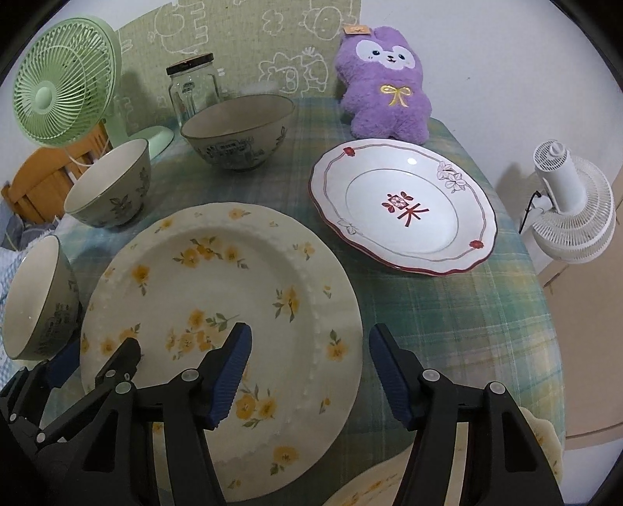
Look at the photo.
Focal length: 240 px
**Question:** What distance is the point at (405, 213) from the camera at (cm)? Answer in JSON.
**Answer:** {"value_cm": 20.7}

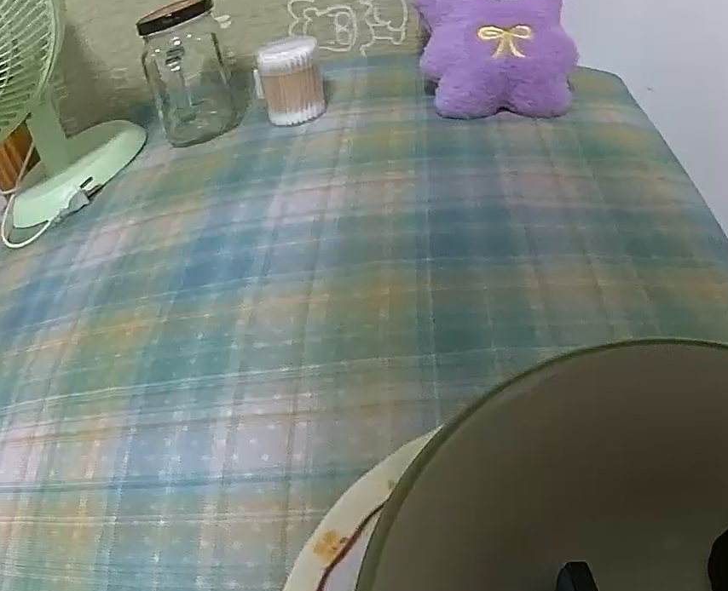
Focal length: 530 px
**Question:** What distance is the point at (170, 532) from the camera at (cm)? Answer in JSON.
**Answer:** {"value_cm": 21.3}

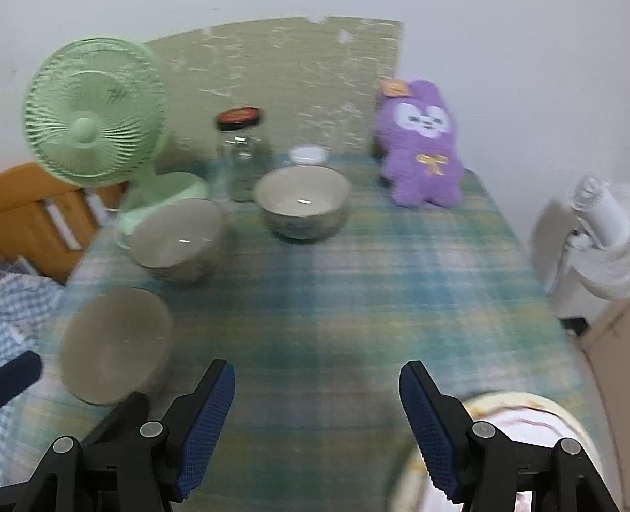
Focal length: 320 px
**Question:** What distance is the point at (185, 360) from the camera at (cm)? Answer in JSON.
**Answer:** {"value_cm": 30.4}

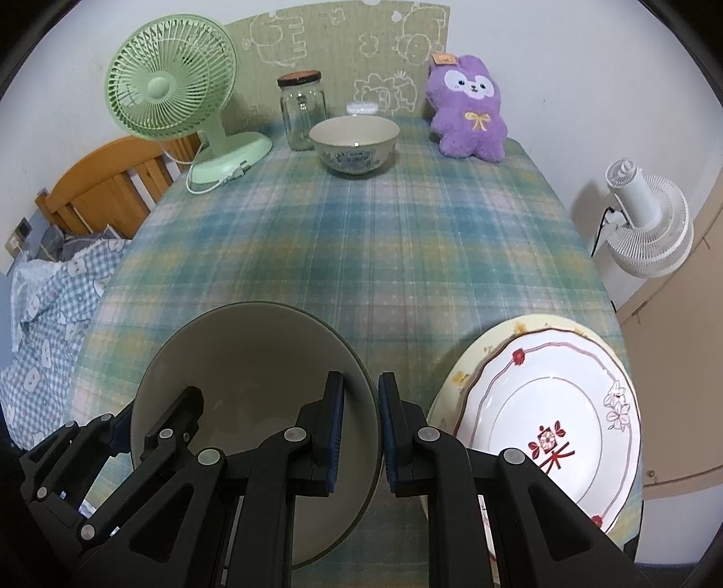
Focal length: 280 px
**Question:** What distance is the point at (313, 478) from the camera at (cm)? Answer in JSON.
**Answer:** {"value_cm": 6.3}

